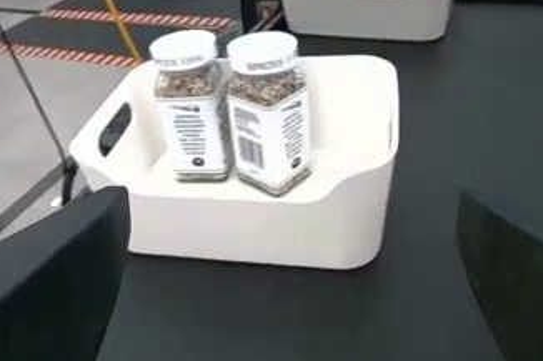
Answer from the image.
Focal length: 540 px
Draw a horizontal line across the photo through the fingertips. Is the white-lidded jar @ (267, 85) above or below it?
above

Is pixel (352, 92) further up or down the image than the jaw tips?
up

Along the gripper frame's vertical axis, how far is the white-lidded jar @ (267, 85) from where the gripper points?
1.5 in down

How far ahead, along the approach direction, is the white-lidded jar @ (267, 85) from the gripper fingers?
9.2 in

